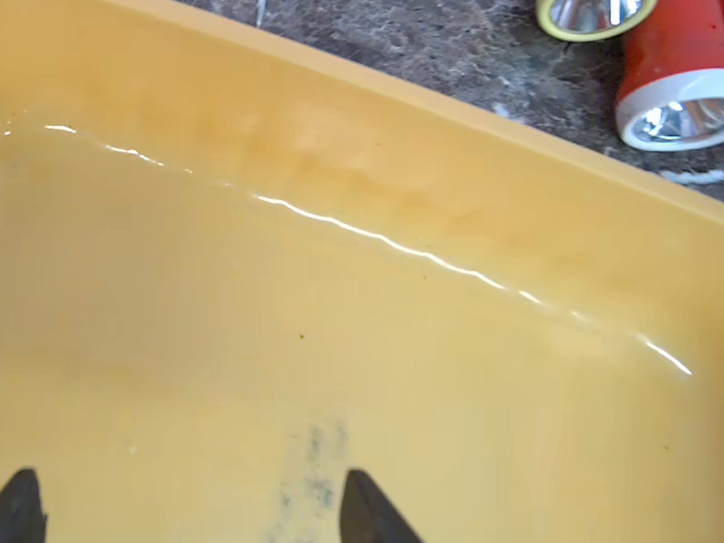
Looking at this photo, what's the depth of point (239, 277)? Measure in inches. About 8.3 inches.
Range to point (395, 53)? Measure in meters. About 0.265 meters.
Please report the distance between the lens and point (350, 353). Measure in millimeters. About 226 millimeters.
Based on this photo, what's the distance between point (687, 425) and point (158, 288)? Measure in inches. About 9.0 inches.
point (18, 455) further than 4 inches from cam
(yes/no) Yes.
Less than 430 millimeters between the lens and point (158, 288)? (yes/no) Yes.
